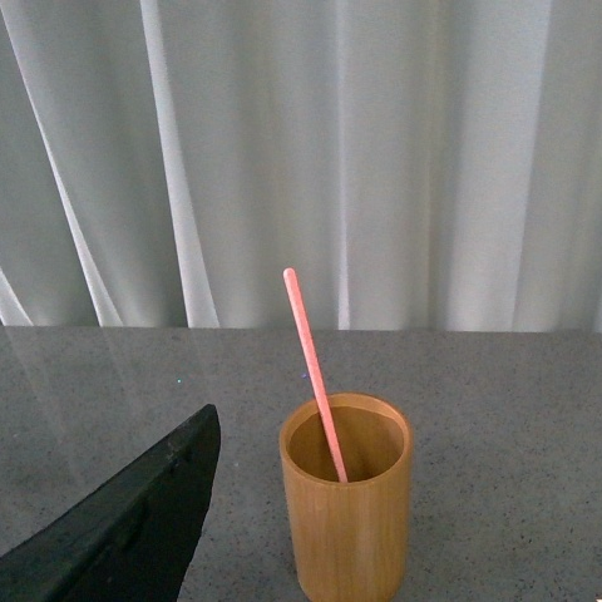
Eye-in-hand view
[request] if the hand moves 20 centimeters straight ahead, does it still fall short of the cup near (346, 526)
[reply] no
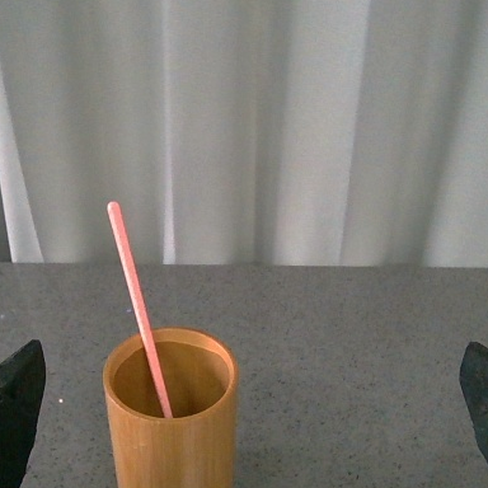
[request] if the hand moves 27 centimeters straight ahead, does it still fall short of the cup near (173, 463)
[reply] no
